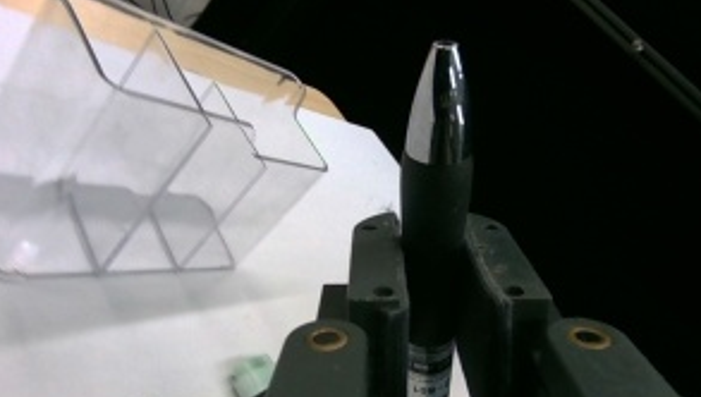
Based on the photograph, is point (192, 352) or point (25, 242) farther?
point (192, 352)

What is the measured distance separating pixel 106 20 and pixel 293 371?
0.635 ft

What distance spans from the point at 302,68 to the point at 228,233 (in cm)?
127.8

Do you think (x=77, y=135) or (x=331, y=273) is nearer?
(x=77, y=135)

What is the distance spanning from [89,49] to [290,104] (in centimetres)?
12.6

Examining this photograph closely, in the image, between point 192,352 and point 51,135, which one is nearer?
point 51,135

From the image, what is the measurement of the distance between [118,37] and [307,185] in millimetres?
106

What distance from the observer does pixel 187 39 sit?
239 mm

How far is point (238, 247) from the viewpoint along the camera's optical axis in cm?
28.7

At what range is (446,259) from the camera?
0.306ft

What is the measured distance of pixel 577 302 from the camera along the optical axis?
1.145 metres

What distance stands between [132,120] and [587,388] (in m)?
0.166

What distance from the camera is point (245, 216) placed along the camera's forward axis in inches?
10.40

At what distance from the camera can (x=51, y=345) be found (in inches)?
7.98

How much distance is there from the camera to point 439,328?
98 millimetres

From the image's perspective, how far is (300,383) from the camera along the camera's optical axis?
0.062m

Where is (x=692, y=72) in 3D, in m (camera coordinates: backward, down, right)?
(-1.015, -0.255, 0.694)

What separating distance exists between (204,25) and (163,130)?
144.1 cm

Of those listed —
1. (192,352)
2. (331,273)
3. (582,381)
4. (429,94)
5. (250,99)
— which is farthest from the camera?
(331,273)

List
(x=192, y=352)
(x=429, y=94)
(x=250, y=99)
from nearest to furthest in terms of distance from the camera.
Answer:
(x=429, y=94) < (x=192, y=352) < (x=250, y=99)

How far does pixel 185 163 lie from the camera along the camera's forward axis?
0.683 feet

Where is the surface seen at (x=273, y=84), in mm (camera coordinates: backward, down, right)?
(-285, -61, -40)

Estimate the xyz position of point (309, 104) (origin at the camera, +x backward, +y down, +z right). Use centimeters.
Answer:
(-65.4, -11.6, -4.9)
